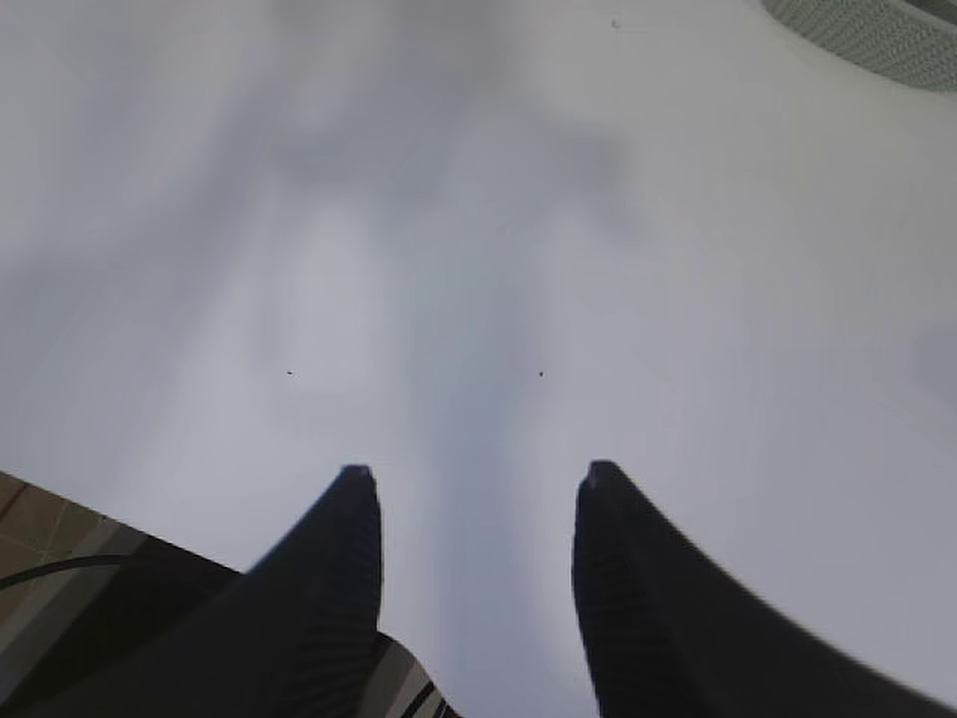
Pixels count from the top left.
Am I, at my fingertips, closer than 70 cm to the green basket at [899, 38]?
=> Yes.
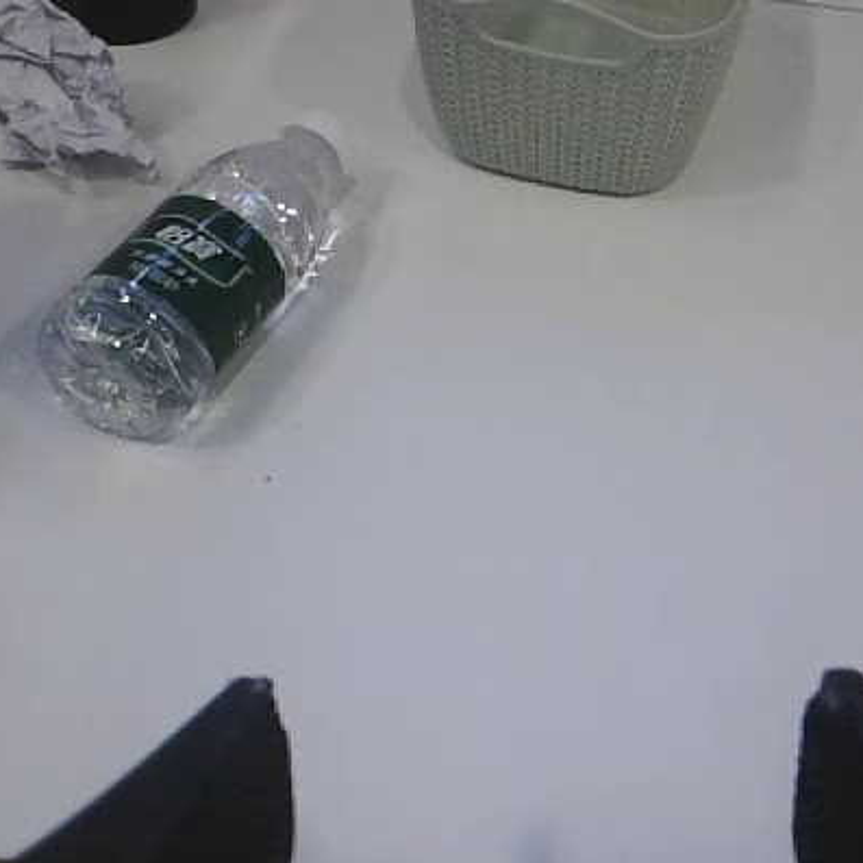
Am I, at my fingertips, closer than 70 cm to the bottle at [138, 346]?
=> Yes.
